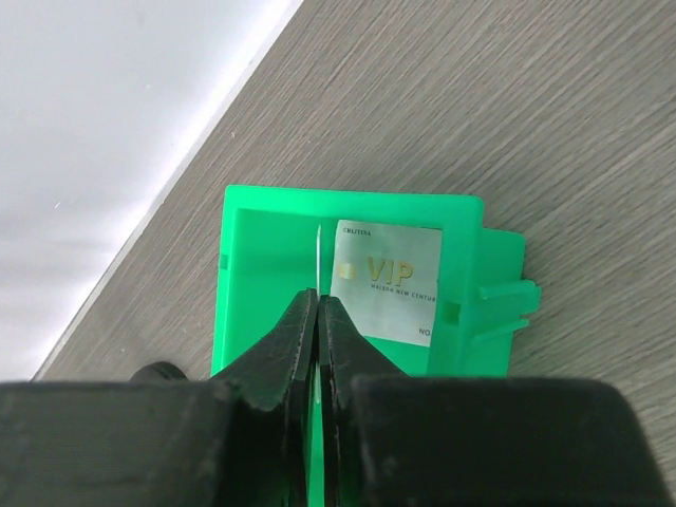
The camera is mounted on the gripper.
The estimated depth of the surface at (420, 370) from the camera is 0.225 m.
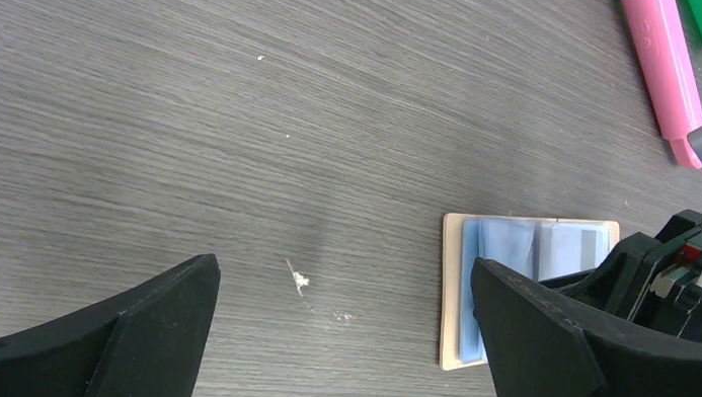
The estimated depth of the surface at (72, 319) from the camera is 0.090 m.
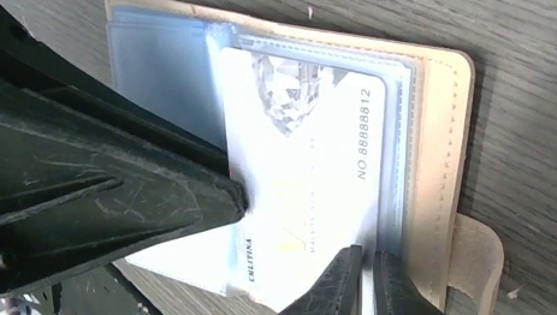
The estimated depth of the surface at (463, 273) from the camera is 0.129 m.
